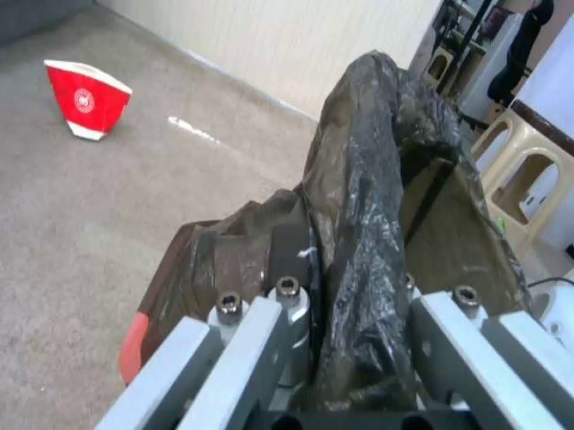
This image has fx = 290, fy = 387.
What's the distance from my viewpoint to point (32,194)?

49.7 centimetres.

Point (125,103) — depth?

65.3 centimetres.

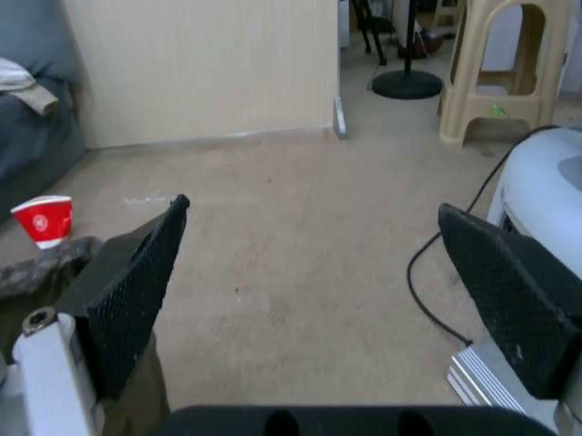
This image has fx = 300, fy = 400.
What's the distance from my viewpoint to point (415,360)?

53.9 centimetres.

Point (244,157) — depth?

121.0 centimetres.

